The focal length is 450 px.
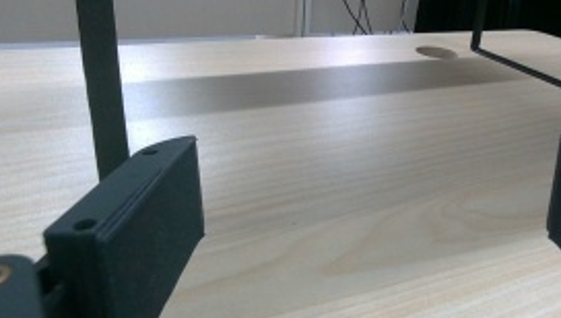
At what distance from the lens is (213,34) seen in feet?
4.879

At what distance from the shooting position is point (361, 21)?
1658mm

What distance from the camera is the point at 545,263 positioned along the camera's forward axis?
0.616ft

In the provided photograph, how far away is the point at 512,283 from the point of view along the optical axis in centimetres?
17.9

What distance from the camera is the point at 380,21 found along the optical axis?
168.7cm

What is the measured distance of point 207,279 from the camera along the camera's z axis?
0.183 m

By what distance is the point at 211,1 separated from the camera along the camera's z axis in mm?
1431
